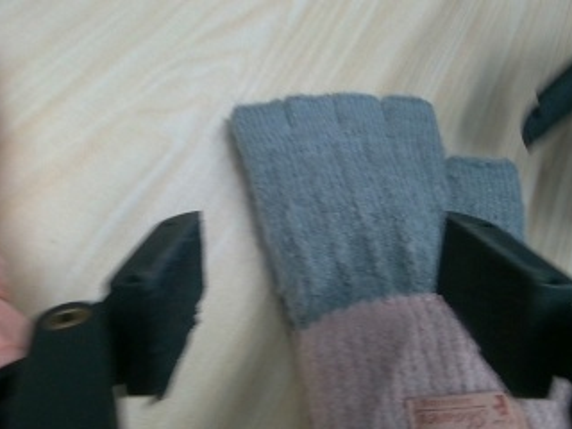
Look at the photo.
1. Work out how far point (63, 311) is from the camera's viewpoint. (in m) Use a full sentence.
The distance between the lens and point (63, 311) is 0.066 m.
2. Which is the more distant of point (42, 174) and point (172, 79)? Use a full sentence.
Comparing point (172, 79) and point (42, 174), the more distant object is point (172, 79).
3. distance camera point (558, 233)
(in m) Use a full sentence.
The estimated depth of point (558, 233) from the camera is 0.178 m.
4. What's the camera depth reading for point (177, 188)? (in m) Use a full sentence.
The scene depth at point (177, 188) is 0.164 m.
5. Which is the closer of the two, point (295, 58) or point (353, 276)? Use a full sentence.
Out of point (295, 58) and point (353, 276), closest to the camera is point (353, 276).
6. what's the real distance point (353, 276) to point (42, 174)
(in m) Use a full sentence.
The real-world distance between point (353, 276) and point (42, 174) is approximately 0.133 m.
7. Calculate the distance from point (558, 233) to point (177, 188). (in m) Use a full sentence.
Between point (558, 233) and point (177, 188), the distance is 0.174 m.
